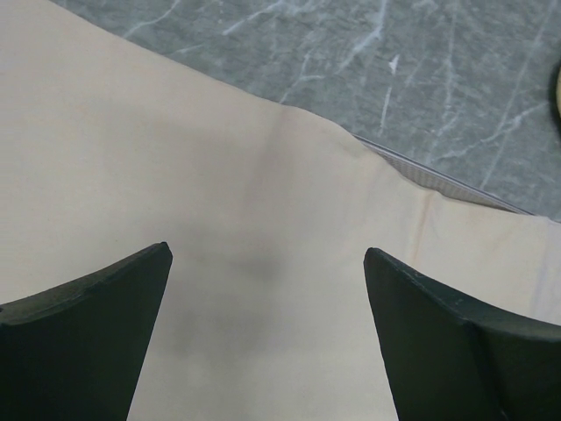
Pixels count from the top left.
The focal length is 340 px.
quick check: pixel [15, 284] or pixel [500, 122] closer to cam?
pixel [15, 284]
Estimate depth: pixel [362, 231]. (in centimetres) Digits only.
32.9
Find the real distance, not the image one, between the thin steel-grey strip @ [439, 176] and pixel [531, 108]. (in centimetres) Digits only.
21.2
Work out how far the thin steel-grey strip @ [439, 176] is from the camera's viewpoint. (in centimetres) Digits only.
42.5
